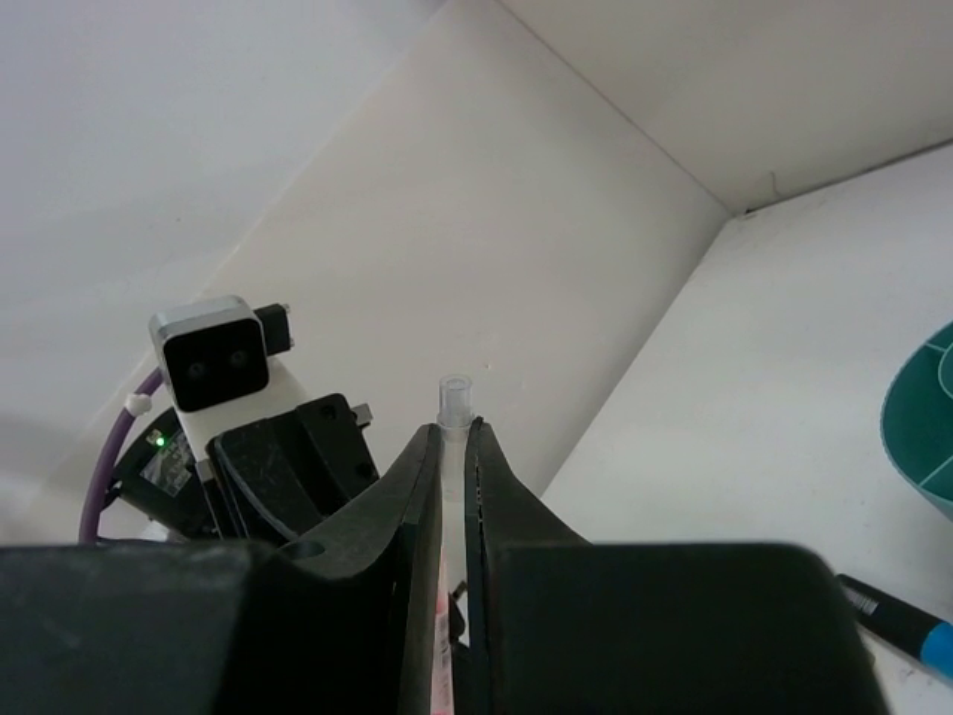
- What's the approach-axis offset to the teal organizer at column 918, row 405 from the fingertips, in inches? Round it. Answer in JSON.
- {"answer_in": 5}
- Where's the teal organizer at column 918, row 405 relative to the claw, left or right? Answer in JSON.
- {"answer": "right"}
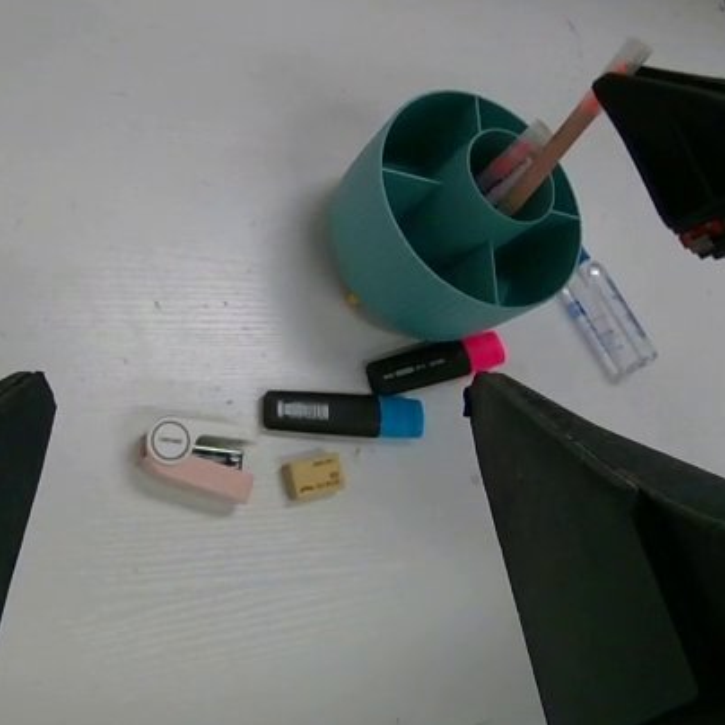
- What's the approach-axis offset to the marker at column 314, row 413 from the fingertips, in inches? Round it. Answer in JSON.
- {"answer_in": 5}
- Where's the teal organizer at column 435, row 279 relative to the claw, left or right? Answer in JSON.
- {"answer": "right"}
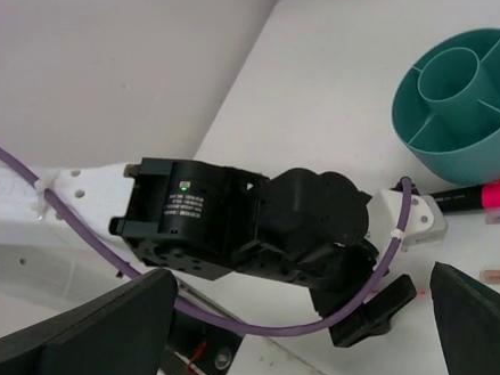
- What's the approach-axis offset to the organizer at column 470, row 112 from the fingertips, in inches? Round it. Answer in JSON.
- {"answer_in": 11}
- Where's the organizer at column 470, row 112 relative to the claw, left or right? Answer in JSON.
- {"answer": "right"}
